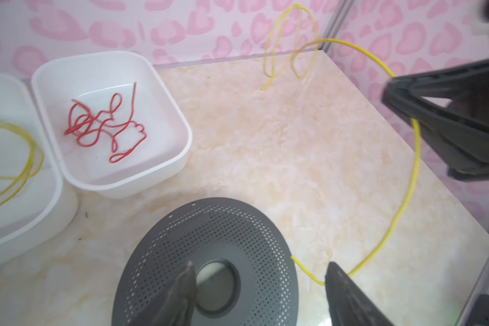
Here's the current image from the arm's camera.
* **the dark grey perforated round spool approach depth from the jaw tips:** 12 cm.
* **the dark grey perforated round spool side relative to gripper (left/right):** Left.
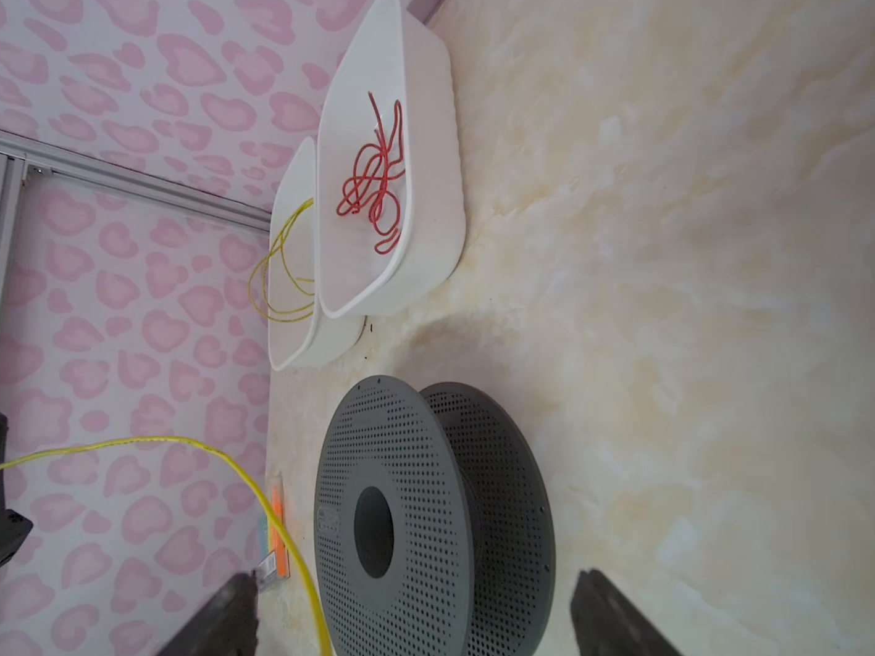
* **the grey spool at x=401, y=513 approach depth from the jaw tips:** 13 cm.
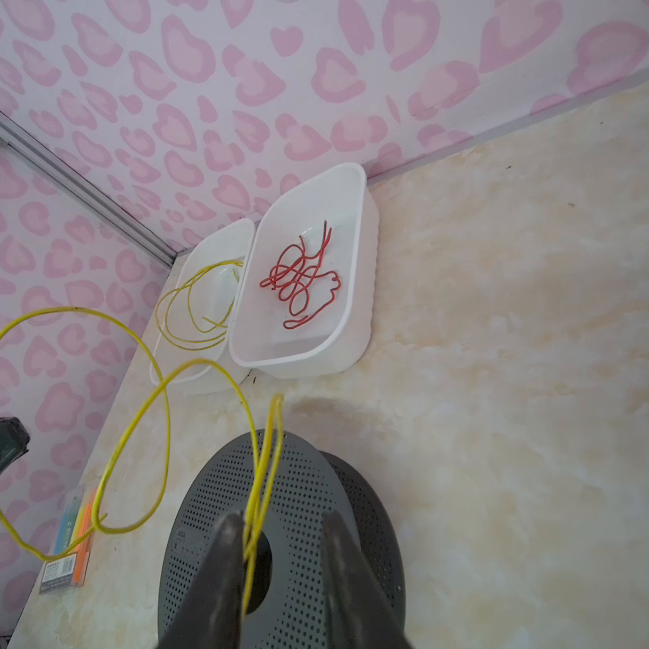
* **the dark grey perforated round spool at x=288, y=620 approach depth from the jaw tips:** 7 cm.
